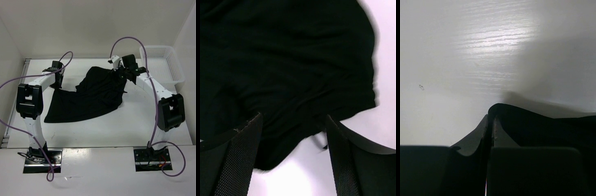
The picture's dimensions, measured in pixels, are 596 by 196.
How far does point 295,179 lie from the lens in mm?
310

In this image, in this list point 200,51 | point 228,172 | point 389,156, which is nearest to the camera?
point 389,156

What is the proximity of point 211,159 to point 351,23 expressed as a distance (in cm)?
30.2

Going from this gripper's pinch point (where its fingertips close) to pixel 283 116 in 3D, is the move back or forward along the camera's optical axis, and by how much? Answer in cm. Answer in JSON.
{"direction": "forward", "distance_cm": 14.1}

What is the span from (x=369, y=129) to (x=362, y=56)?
0.139 metres

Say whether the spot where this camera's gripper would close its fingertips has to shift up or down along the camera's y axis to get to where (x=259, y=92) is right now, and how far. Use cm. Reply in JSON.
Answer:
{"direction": "up", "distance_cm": 2.8}

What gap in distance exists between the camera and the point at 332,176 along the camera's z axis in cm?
31.3

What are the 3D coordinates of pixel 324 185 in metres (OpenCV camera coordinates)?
(0.052, 0.172, 0.314)

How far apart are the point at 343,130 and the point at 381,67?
25.2 cm

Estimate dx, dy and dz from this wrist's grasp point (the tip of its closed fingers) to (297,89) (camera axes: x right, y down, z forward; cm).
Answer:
(0.2, -3.3, 14.0)

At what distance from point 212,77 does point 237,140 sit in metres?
0.239

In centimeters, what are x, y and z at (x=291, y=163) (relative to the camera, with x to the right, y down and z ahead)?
(-1.2, 12.5, 30.8)

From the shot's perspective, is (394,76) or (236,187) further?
(394,76)

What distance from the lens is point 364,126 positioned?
308 millimetres

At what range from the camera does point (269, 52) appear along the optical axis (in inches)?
11.28

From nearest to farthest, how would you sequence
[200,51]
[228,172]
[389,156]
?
1. [389,156]
2. [228,172]
3. [200,51]

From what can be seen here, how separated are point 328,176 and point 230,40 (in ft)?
1.031

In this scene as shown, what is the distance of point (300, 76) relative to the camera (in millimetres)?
288

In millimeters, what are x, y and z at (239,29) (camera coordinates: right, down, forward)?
(-104, -122, 283)

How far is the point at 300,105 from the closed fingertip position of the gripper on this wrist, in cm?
13.9

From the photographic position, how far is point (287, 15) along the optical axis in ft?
0.922

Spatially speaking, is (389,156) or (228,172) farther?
(228,172)

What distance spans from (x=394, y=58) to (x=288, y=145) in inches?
10.21

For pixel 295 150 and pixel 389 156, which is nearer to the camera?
pixel 389 156

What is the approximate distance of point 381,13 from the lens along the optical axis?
0.966ft

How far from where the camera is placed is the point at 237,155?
90 millimetres

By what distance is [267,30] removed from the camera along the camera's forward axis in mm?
284
